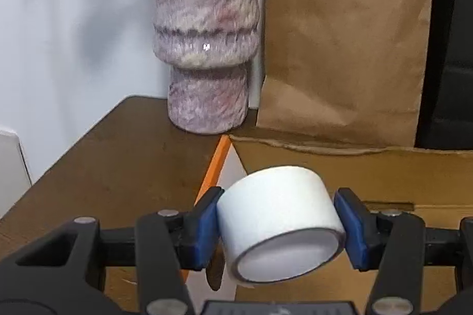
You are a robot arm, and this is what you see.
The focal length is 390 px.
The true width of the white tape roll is 1.5 inches.
